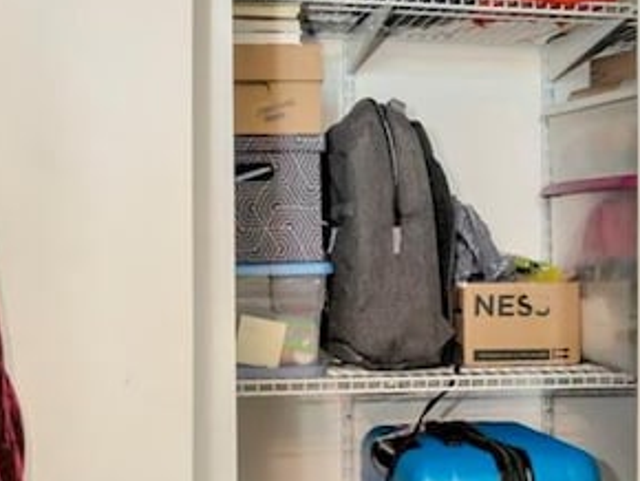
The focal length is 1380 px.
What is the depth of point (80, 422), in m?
1.48
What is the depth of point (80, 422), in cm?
148.2
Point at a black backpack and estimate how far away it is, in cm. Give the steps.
Location: (387, 241)
Opposite edges: (376, 100), (398, 369)
Size in pixels = √((398 - 376)² + (369 - 100)²) = 270 px
Actual size ≈ 42.4 cm
Depth = focal length · actual size / size in pixels = 1380 · 42.4 / 270 = 216.7 cm
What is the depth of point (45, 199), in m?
1.47
